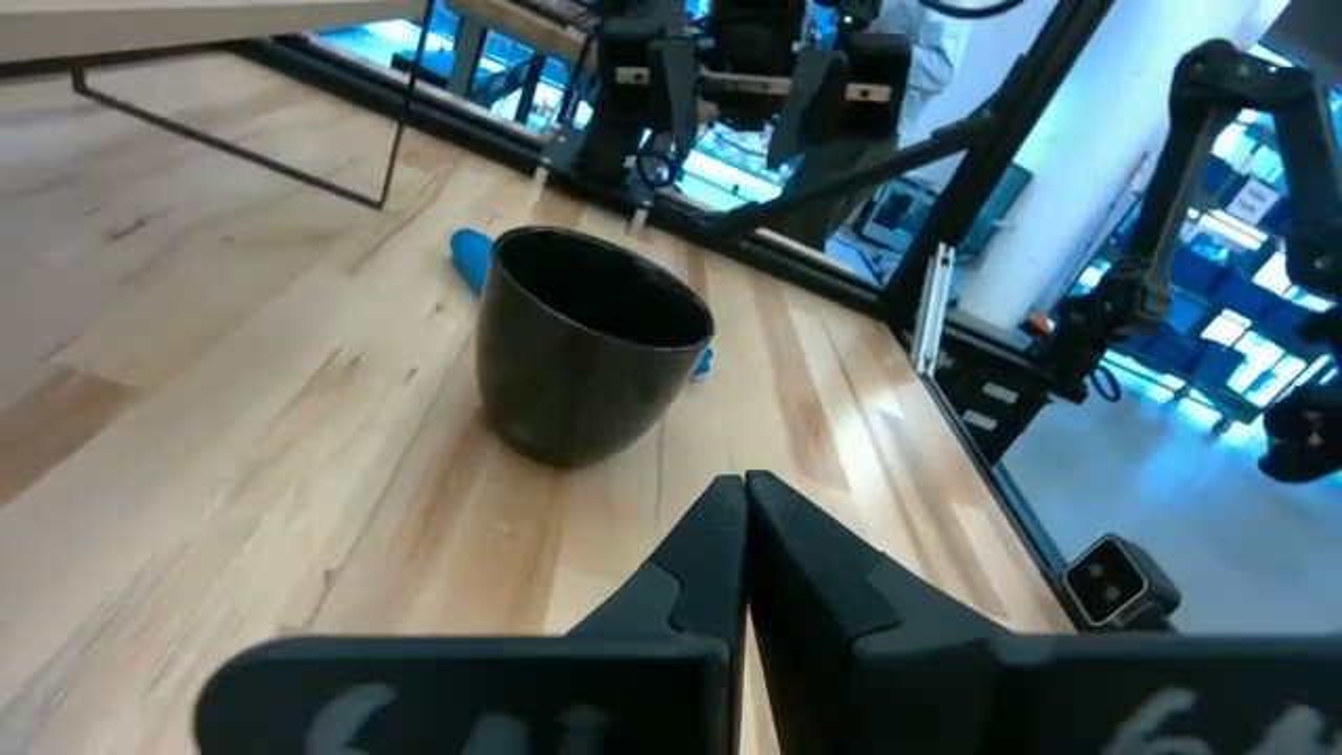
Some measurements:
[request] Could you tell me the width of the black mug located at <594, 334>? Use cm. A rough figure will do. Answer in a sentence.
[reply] The span of the black mug located at <594, 334> from edge to edge is 10 cm.
